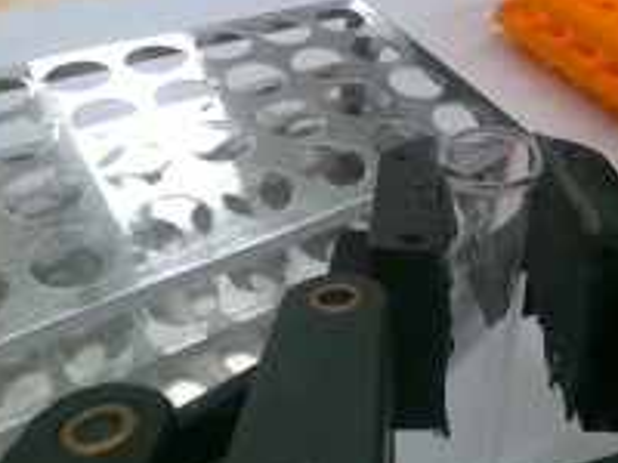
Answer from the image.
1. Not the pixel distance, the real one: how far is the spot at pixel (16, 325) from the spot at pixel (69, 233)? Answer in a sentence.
As the crow flies, the spot at pixel (16, 325) to the spot at pixel (69, 233) is 26 mm.
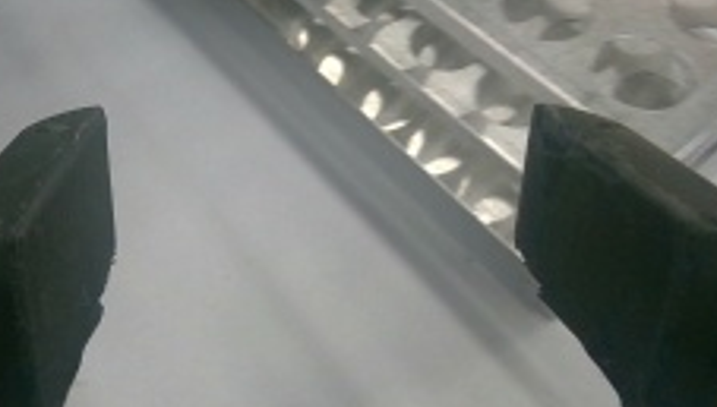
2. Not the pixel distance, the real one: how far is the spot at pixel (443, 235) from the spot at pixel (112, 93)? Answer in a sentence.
As the crow flies, the spot at pixel (443, 235) to the spot at pixel (112, 93) is 119 mm.
